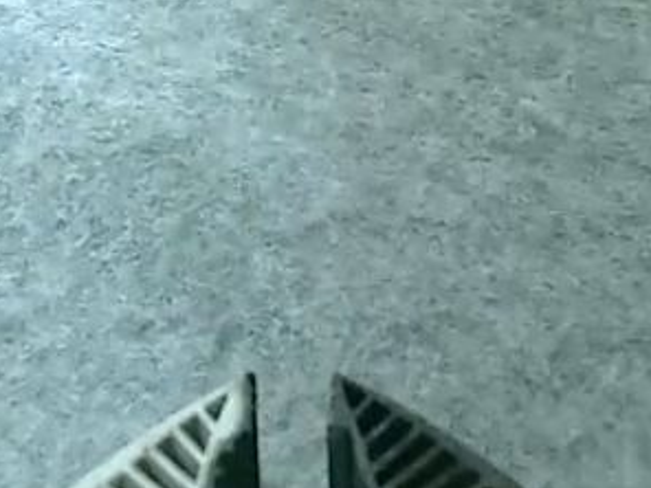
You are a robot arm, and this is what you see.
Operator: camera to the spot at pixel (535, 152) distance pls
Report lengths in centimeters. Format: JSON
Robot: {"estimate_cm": 22.9}
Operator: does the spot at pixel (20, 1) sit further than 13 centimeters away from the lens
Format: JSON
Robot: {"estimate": true}
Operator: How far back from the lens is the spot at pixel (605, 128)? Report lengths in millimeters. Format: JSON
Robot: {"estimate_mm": 232}
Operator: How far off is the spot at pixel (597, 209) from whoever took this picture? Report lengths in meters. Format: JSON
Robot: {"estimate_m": 0.219}
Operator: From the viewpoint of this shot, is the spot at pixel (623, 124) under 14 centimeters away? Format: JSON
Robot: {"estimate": false}
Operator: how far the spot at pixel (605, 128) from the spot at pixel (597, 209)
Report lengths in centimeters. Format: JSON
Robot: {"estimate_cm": 2.4}
